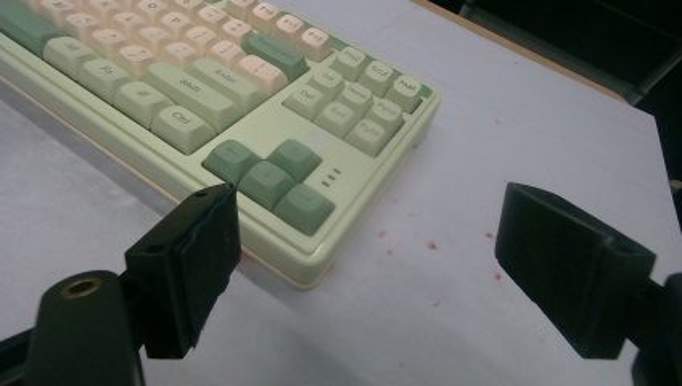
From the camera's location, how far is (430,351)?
146mm

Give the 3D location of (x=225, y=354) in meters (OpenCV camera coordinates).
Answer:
(-0.041, 0.058, 0.125)

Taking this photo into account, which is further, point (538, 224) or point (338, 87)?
point (338, 87)

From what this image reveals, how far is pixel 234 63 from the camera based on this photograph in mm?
191

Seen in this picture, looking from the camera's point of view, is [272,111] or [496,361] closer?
[496,361]

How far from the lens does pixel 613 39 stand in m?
1.30

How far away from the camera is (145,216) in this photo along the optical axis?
0.15 metres

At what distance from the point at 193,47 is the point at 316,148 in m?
0.10

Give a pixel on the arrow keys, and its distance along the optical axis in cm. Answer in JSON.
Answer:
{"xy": [269, 182], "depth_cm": 14.2}

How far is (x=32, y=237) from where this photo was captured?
13.4cm

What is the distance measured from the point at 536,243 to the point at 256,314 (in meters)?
0.10

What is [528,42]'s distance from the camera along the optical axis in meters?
1.44

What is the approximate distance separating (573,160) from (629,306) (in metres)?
0.25

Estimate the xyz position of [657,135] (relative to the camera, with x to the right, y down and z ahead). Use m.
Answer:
(0.313, -0.056, 0.344)

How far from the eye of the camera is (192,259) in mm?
70

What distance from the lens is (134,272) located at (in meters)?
0.07

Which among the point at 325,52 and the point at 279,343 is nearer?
the point at 279,343

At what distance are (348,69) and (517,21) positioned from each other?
1541 mm
